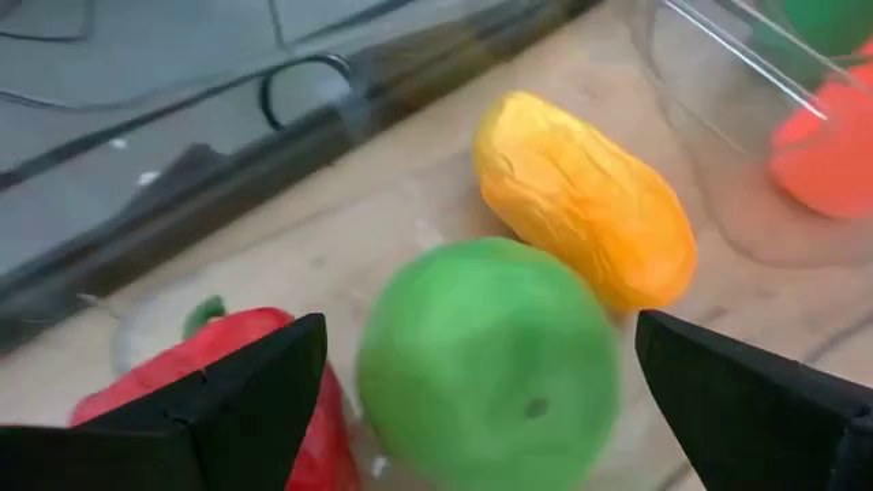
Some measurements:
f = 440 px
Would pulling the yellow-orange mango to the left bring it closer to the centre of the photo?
yes

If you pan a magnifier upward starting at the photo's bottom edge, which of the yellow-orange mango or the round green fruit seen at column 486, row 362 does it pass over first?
the round green fruit

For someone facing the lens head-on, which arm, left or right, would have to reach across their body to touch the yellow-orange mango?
right

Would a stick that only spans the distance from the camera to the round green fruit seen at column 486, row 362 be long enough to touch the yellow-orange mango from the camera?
no

